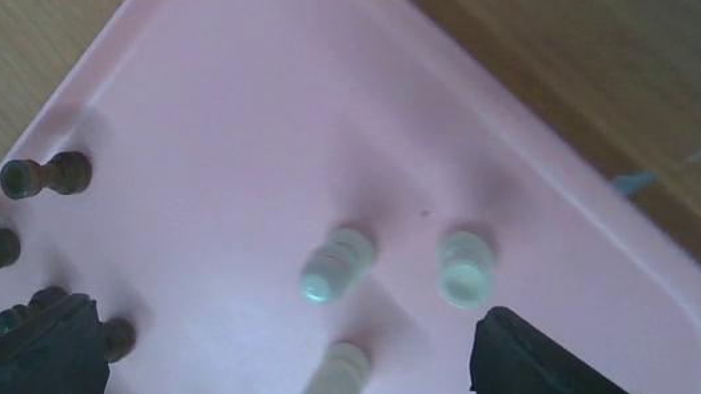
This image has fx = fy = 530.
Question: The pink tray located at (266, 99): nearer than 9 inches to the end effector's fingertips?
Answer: yes

